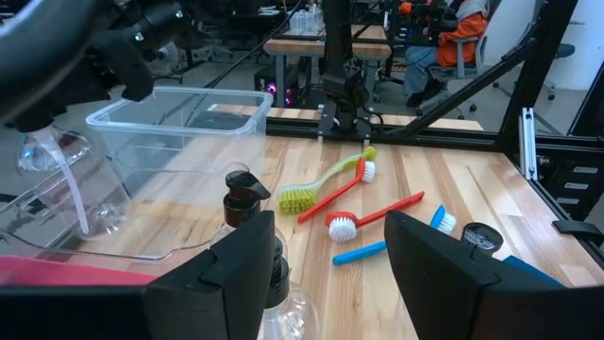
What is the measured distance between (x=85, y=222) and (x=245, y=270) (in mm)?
399

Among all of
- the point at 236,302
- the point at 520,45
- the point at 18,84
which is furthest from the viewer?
the point at 520,45

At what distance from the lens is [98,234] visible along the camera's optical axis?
0.404 m

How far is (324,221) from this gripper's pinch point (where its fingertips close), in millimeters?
373

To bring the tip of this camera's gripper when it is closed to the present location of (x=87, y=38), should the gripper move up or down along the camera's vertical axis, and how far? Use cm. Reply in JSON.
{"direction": "up", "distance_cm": 12.9}

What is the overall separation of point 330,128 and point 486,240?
0.563 meters

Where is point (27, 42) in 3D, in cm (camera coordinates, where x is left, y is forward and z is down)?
(19.7, 21.6, -9.3)

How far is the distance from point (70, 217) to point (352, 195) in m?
0.404

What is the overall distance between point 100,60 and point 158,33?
72 millimetres

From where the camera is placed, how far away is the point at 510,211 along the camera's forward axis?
1.635 ft

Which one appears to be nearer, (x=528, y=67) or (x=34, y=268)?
(x=34, y=268)

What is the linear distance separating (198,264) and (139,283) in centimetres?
30.1

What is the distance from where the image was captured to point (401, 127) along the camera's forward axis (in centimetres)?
71.1

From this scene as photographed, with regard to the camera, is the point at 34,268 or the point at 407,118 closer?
the point at 34,268

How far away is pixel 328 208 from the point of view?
1.653 feet

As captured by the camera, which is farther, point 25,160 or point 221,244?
point 25,160

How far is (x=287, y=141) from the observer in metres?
0.713

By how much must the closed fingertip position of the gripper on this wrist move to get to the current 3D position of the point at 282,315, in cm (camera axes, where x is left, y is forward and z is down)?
(2.6, 11.5, 8.6)

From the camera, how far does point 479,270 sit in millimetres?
64

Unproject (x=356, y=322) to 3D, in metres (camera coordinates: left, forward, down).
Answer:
(-0.058, 0.338, 0.166)

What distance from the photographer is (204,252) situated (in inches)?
2.86

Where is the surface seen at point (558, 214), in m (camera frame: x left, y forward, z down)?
(-0.412, 0.490, 0.068)

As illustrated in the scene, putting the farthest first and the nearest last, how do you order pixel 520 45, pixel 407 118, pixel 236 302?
pixel 407 118 → pixel 520 45 → pixel 236 302

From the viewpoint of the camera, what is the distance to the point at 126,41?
27.3 centimetres

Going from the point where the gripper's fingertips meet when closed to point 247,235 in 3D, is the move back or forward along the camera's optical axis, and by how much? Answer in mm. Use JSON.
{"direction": "back", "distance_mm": 27}

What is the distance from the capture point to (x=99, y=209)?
0.392 meters

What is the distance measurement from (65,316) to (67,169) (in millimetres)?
371
